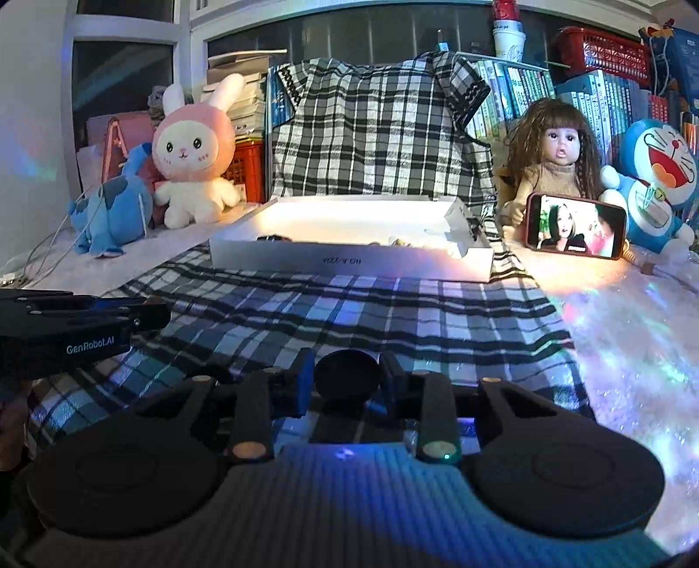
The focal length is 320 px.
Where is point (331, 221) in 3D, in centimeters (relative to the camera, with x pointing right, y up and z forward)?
(-2.0, 8.4, 48.8)

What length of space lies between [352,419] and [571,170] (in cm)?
48.3

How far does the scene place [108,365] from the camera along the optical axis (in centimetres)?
19.8

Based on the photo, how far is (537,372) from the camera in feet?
0.575

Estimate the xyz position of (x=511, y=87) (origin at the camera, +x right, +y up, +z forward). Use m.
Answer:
(0.323, 0.369, 0.496)

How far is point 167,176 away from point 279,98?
0.860 feet

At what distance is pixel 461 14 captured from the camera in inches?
23.96

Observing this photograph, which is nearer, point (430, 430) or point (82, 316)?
point (430, 430)

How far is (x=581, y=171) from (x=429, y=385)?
50.3 centimetres

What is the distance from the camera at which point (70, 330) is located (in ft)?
0.341

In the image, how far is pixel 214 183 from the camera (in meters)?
0.563

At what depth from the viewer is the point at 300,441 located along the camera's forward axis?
0.494ft

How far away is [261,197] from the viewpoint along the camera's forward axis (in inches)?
25.38

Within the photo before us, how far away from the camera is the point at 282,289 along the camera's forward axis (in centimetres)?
30.0

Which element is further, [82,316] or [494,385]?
[82,316]

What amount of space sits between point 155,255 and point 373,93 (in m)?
0.449

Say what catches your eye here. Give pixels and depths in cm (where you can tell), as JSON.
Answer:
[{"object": "doll", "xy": [557, 161], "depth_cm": 39.2}, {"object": "blue cat plush", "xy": [655, 174]}, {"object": "phone playing video", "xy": [574, 227], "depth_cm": 36.5}, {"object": "shallow white box", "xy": [349, 261], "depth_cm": 31.6}]

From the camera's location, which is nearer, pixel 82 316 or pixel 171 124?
pixel 82 316
